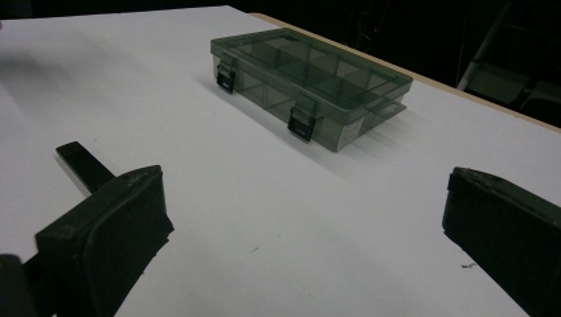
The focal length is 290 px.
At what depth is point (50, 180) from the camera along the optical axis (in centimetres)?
20.5

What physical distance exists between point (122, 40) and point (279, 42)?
23.6 centimetres

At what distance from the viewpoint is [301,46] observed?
0.383 meters

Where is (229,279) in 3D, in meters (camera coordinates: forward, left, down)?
(0.164, 0.029, 0.070)

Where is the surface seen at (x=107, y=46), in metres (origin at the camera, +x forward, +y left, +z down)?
(0.399, 0.240, -0.155)

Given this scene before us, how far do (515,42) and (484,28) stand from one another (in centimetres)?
16.1

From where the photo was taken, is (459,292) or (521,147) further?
(521,147)

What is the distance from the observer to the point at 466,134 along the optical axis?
32.6 centimetres

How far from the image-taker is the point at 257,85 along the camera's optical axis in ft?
1.000

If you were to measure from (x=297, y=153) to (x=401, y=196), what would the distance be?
0.095 metres

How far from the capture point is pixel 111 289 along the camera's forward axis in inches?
2.43

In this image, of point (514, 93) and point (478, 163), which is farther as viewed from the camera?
point (514, 93)

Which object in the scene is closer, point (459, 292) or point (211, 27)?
point (459, 292)

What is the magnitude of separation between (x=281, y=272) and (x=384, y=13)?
1927 mm

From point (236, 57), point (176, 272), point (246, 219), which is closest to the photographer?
point (176, 272)

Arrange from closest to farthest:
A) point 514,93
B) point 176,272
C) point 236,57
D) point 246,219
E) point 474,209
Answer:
point 474,209, point 176,272, point 246,219, point 236,57, point 514,93

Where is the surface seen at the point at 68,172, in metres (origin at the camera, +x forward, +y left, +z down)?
(0.212, 0.158, 0.011)

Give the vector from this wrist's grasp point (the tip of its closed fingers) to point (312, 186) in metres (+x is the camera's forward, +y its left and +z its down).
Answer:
(0.119, -0.018, 0.017)

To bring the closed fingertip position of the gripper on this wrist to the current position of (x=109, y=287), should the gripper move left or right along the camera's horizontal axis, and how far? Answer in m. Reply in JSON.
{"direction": "left", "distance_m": 0.045}

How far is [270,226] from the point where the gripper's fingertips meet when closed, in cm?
9.4

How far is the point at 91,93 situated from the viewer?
300 millimetres

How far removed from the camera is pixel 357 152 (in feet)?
0.901

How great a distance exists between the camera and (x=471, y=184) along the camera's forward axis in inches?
3.14

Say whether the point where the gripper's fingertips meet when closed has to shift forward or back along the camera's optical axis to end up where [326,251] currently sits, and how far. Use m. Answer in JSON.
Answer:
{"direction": "forward", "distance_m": 0.073}

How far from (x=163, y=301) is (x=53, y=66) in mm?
332

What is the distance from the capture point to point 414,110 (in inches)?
14.09

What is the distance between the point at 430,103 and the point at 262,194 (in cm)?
28.5
